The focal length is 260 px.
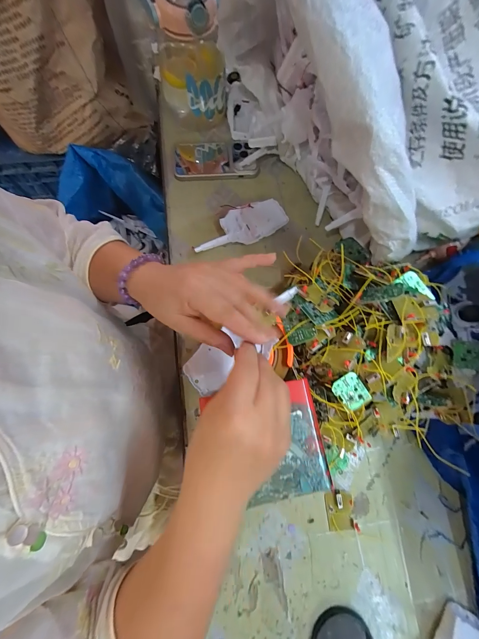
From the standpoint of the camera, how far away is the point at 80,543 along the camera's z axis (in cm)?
21.1

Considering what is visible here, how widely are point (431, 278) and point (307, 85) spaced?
319 mm

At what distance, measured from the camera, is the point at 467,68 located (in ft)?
0.694

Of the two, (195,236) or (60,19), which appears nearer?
(195,236)

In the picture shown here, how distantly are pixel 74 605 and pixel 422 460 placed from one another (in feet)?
1.321

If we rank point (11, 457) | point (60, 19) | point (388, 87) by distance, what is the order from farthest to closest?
point (60, 19)
point (388, 87)
point (11, 457)

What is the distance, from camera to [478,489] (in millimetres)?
309

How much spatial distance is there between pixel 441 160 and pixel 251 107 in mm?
370

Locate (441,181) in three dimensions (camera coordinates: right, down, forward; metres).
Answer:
(0.203, -0.138, 0.261)

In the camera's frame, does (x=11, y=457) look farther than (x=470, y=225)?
No

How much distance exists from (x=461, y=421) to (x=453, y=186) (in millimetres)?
270

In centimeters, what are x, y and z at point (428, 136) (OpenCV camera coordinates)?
(17.5, -16.9, 24.0)

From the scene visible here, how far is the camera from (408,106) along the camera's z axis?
0.748 feet

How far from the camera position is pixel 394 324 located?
0.283m

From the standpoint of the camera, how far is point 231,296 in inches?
8.81

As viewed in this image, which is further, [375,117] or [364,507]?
[364,507]

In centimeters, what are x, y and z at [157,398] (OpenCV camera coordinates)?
(-11.5, 11.2, 36.5)

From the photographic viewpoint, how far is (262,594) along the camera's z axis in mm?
300

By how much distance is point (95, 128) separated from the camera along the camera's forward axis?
739 millimetres

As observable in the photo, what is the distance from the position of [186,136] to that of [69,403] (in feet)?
1.629

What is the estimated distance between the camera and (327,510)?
1.062ft

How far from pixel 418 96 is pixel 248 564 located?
502 millimetres

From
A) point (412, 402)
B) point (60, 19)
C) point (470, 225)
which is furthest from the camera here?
point (60, 19)
